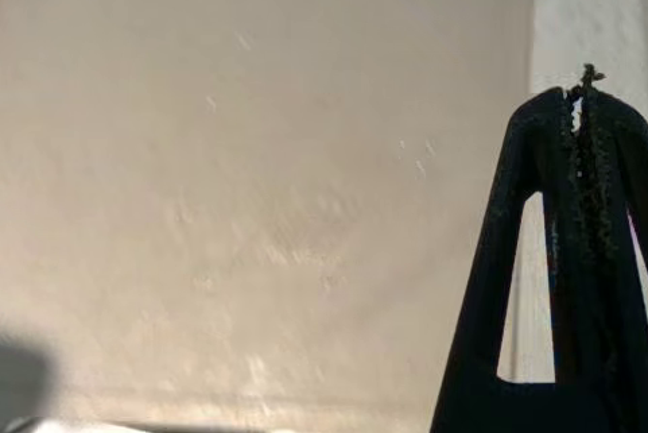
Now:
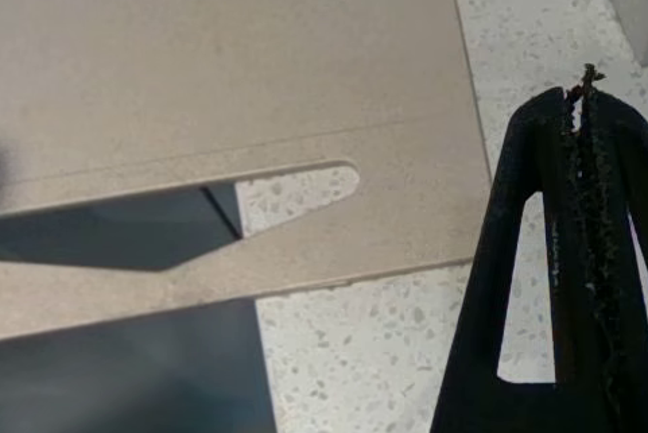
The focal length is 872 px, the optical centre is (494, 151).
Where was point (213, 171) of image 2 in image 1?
[250, 419]
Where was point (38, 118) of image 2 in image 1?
[94, 323]
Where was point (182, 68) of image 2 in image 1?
[237, 299]
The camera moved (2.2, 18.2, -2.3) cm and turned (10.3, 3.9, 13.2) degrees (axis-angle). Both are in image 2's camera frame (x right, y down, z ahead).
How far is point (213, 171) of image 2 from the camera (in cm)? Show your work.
In image 1: (250, 419)
Lens distortion: small
Corrected for the turn = (250, 419) rotated by (-10.3, -3.9, -13.2) degrees = (256, 672)
Parallax in y = 672 - 171 = 501 px
Pixels from centre = 672 - 151 = 521 px
Depth = (focal length * move down - pixels from centre * move ahead) / parallax = (872 * 18.2 - 521 * (-2.3)) / 501 = (15870.4 - (-1198.3)) / 501 = 17068.7 / 501 = 34.1 cm
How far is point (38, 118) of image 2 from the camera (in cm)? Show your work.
In image 1: (94, 323)
Lens distortion: small
Corrected for the turn = (94, 323) rotated by (-10.3, -3.9, -13.2) degrees = (66, 607)
Parallax in y = 607 - 118 = 489 px
Pixels from centre = 607 - 151 = 456 px
Depth = (focal length * move down - pixels from centre * move ahead) / parallax = (872 * 18.2 - 456 * (-2.3)) / 489 = (15870.4 - (-1048.8)) / 489 = 16919.2 / 489 = 34.6 cm
